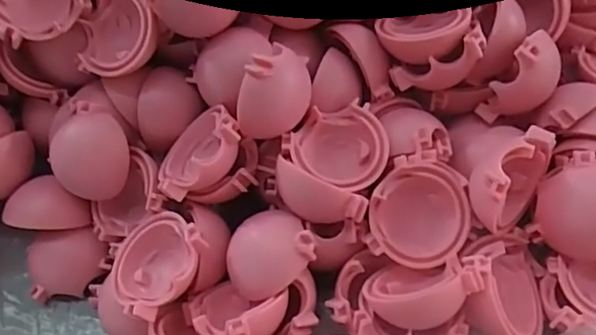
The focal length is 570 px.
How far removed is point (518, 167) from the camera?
17.3 cm

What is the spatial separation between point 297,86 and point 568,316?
0.102 m

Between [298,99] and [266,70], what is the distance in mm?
18

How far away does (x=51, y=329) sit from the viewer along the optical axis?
0.626 feet

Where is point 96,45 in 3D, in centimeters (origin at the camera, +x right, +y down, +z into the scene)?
(-6.8, -4.1, 19.3)

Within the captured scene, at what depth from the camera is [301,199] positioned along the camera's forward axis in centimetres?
16.8

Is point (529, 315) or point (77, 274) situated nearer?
point (529, 315)

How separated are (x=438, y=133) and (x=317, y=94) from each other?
0.041 meters

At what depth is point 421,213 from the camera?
17.5cm

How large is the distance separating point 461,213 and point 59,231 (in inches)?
5.10

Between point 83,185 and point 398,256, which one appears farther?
point 83,185

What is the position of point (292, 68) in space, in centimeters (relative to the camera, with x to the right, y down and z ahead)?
(-0.2, -3.0, 17.3)

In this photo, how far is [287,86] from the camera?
172mm

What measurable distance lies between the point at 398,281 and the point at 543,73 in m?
0.079

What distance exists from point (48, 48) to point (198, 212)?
0.079m

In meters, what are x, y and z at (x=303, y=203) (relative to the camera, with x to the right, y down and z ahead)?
(0.001, 0.010, 0.169)

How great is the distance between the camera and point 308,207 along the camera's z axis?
169mm

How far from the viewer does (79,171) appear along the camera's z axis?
7.25 inches

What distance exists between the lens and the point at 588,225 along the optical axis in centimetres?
15.7

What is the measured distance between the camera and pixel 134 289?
0.568 feet

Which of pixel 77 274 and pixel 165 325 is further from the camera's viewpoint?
pixel 77 274
